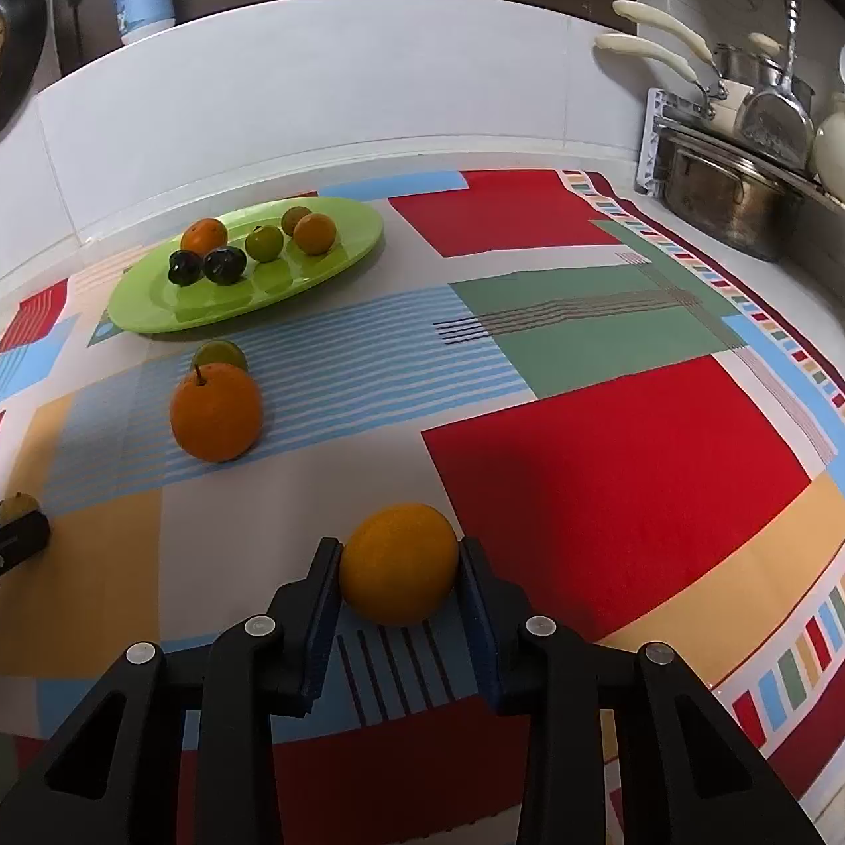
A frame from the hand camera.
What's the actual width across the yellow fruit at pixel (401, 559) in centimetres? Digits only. 3.1
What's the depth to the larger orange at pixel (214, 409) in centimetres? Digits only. 14.1
